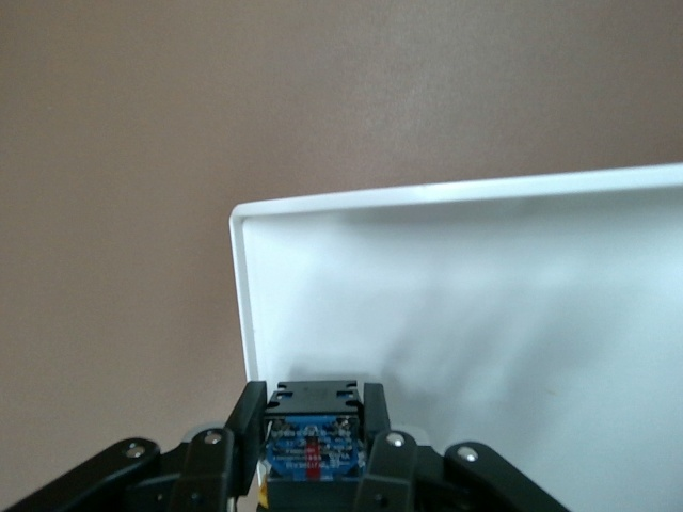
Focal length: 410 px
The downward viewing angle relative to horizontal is 76°.
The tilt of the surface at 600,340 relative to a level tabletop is 6°.
